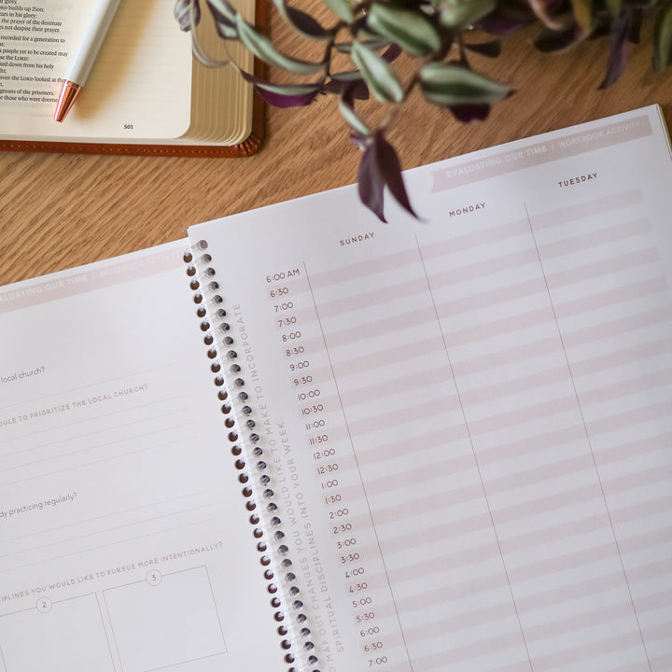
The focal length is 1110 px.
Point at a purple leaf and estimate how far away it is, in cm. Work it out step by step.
Position in the image: (381, 175)
Opposite edges: (373, 133), (385, 222)
Span in the image = √((385 − 373)² + (222 − 133)²) = 90 px
Physical span ≈ 3.7 cm
Distance from the camera = focal length × physical span / span in the image = 1110 × 3.7 / 90 = 45.6 cm
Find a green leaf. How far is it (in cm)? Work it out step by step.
Position in the image: (271, 51)
Opposite edges: (236, 27), (311, 74)
Span in the image = √((311 − 236)² + (74 − 27)²) = 89 px
Physical span ≈ 3.6 cm
Distance from the camera = focal length × physical span / span in the image = 1110 × 3.6 / 89 = 44.9 cm
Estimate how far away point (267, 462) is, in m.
0.584
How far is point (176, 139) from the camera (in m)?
0.575
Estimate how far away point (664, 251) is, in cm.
57.3
